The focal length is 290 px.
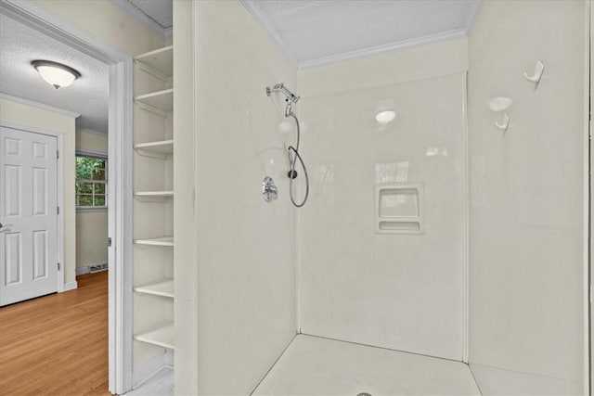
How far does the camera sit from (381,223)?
2.13 metres

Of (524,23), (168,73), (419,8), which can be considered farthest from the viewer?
(168,73)

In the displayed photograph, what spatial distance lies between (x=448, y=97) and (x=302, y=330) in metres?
2.06

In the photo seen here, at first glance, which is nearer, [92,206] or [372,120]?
[372,120]

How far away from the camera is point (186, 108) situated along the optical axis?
4.17 ft

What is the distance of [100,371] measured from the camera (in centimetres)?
194

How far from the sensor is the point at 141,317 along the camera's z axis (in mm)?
1878

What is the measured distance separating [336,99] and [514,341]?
181cm

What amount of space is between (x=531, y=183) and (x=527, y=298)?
43cm

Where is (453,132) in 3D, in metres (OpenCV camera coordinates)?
(1.05, -0.44, 1.93)

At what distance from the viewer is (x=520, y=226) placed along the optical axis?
45.0 inches

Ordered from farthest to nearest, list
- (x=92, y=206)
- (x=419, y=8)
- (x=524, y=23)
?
(x=92, y=206) → (x=419, y=8) → (x=524, y=23)

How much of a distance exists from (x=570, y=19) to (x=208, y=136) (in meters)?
1.30

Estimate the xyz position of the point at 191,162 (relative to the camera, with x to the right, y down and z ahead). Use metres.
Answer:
(-0.46, -0.15, 1.26)

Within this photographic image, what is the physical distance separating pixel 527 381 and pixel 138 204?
212 centimetres

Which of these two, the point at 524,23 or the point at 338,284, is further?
the point at 338,284

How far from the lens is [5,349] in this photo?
7.34ft

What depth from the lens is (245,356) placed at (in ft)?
5.20

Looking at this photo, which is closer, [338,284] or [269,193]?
[269,193]

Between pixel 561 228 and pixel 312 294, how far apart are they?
69.4 inches

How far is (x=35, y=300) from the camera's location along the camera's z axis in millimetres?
3416

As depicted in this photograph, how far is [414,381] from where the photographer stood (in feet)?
5.66

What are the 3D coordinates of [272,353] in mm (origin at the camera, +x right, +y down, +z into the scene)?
(-162, 1028, 1904)
